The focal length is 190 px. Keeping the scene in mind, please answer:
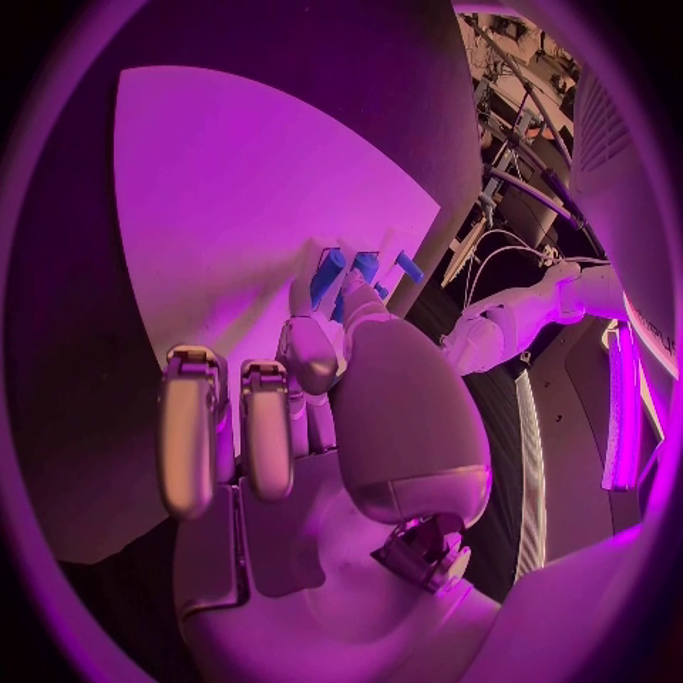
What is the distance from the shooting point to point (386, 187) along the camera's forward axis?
0.468ft

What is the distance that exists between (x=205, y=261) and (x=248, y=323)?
0.056 metres

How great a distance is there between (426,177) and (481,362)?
0.292 meters

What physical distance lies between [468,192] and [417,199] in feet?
1.117

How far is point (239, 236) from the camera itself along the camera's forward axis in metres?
0.086

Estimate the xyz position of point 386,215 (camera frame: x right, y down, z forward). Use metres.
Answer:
(0.050, -0.100, 0.171)

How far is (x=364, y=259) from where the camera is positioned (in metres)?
0.159

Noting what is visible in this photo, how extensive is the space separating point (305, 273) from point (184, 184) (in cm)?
9.7

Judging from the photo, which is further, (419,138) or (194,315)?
(419,138)

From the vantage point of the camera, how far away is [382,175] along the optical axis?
5.10 inches

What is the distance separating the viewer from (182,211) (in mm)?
57

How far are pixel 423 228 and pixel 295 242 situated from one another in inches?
9.68

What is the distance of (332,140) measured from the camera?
0.276ft

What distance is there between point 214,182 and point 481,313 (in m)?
0.451

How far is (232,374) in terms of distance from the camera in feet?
0.497

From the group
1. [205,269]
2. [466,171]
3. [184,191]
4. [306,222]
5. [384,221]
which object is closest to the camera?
[184,191]

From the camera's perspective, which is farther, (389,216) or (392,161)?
(389,216)

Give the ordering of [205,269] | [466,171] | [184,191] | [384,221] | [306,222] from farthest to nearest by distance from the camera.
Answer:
[466,171] > [384,221] > [306,222] > [205,269] > [184,191]

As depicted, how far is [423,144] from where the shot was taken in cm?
13.8

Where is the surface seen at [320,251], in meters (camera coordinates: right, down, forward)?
(-0.012, -0.055, 0.139)

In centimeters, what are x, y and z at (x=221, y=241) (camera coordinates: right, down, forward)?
(-5.7, -3.9, 8.0)

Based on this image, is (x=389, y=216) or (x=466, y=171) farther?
(x=466, y=171)

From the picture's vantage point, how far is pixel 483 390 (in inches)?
60.82
